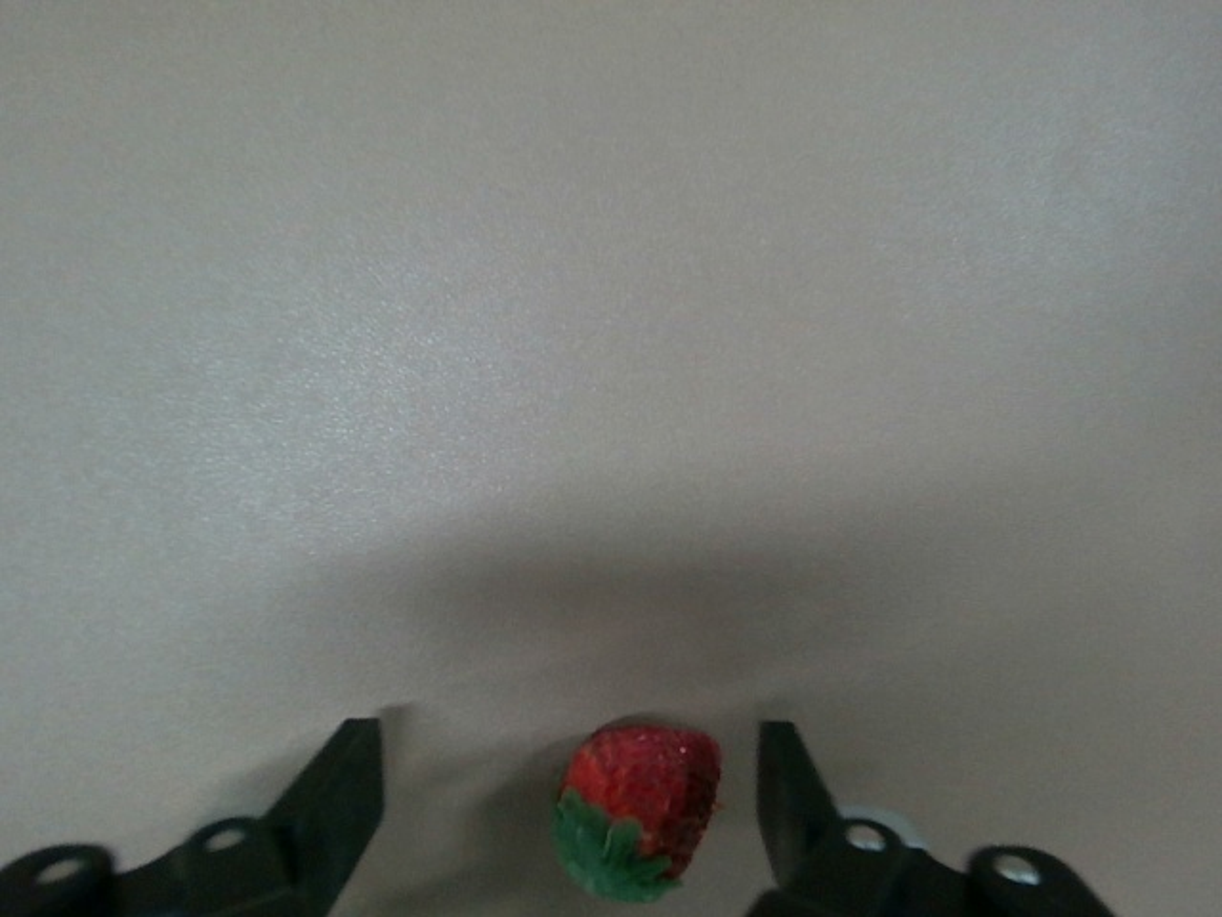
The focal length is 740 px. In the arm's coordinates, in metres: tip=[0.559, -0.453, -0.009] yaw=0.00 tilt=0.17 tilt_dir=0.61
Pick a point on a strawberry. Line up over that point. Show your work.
Strawberry: at (638, 791)
Going straight down, the gripper lands at: (570, 746)
Gap right in the picture: about 0.012 m
Gap up in the picture: about -0.002 m
Picture right, in the arm's axes = (cos(yaw), sin(yaw)) = (cos(0.00), sin(0.00)) = (1.000, 0.000)
Picture up, in the arm's axes = (-sin(yaw), cos(yaw)) = (0.000, 1.000)
Move = gap right * picture right + gap up * picture up = 0.012 * (1.000, 0.000) + (-0.002) * (0.000, 1.000) = (0.012, -0.002) m
Goal = tip + move = (0.559, -0.453) + (0.012, -0.002) = (0.571, -0.455) m
Length of the move = sqrt(0.012^2 + (-0.002)^2) = 0.012 m
Lined up before the move (within 0.02 m)? 0.012 < 0.02, so yes
